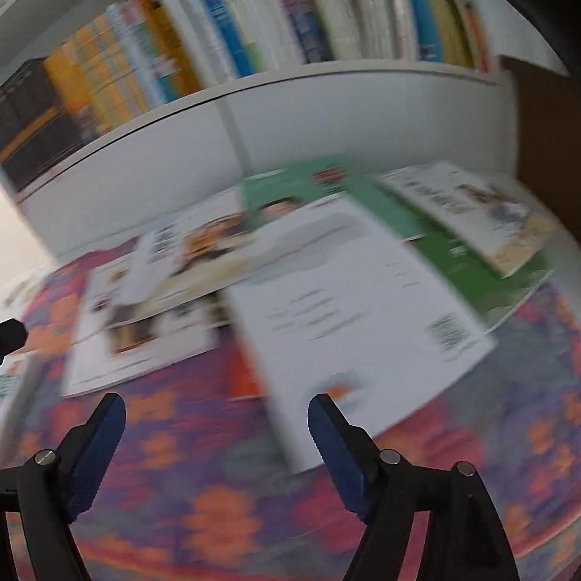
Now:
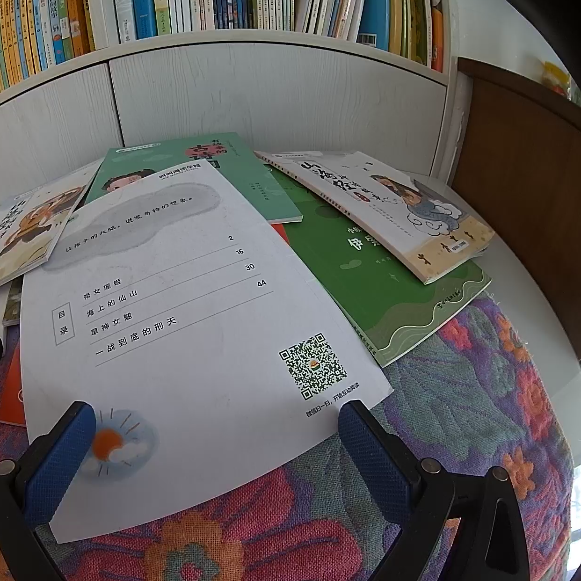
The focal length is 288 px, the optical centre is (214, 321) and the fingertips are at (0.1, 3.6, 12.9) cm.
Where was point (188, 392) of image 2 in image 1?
[385, 353]
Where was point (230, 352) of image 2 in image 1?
[402, 328]
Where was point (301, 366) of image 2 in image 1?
[442, 334]
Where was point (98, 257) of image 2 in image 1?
[294, 272]
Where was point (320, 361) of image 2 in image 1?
[452, 329]
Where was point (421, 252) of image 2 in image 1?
[501, 252]
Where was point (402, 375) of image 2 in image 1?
[497, 340]
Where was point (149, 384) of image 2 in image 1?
[360, 351]
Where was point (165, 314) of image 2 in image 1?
[357, 308]
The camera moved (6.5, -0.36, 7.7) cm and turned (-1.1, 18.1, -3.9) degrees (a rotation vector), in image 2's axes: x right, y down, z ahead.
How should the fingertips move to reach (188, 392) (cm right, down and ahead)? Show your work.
Match in image 1: (385, 353)
Lens distortion: too large to triangulate
Estimated depth ≈ 11.7 cm
Right of the camera = (x - centre x) · depth / focal length = (188 - 214) · 11.7 / 288 = -1.1 cm
Down from the camera = (y - centre y) · depth / focal length = (392 - 321) · 11.7 / 288 = 2.9 cm
From the fingertips = (right, down, depth) - fingertips = (-1.1, 2.9, 11.7) - (0.1, 3.6, 12.9) = (-1.2, -0.7, -1.2) cm
Between the fingers? yes
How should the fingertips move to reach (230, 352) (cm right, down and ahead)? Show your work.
Match in image 1: (402, 328)
Lens distortion: too large to triangulate
Estimated depth ≈ 12.6 cm
Right of the camera = (x - centre x) · depth / focal length = (230 - 214) · 12.6 / 288 = 0.7 cm
Down from the camera = (y - centre y) · depth / focal length = (352 - 321) · 12.6 / 288 = 1.4 cm
From the fingertips = (right, down, depth) - fingertips = (0.7, 1.4, 12.6) - (0.1, 3.6, 12.9) = (0.6, -2.2, -0.3) cm
Between the fingers? no
